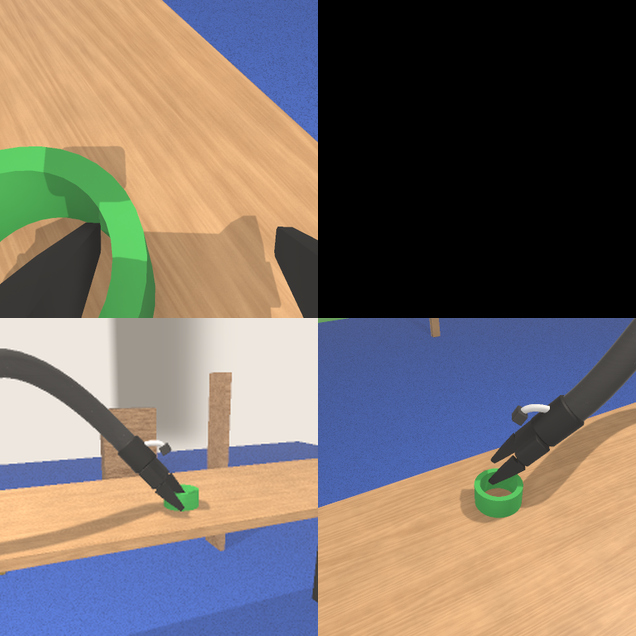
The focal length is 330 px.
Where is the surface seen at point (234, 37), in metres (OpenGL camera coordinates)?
(0.307, 0.493, -1.359)

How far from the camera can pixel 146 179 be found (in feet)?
0.60

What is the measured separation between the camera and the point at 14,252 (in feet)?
0.54

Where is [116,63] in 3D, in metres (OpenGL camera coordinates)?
(-0.029, 0.066, -0.232)

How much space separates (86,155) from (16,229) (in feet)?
0.18

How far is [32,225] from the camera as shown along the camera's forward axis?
0.560 ft

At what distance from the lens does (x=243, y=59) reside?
1289 millimetres

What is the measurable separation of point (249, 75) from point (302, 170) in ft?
3.74

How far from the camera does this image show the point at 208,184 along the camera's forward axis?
0.585ft

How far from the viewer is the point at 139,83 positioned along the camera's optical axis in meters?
0.22

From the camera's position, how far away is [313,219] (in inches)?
6.50

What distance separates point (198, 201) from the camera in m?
0.17

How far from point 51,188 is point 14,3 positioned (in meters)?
0.21

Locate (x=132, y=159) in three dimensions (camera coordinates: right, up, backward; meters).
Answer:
(-0.015, -0.001, -0.189)

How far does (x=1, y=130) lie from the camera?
20.5 centimetres

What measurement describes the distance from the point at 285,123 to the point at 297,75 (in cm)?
115.7
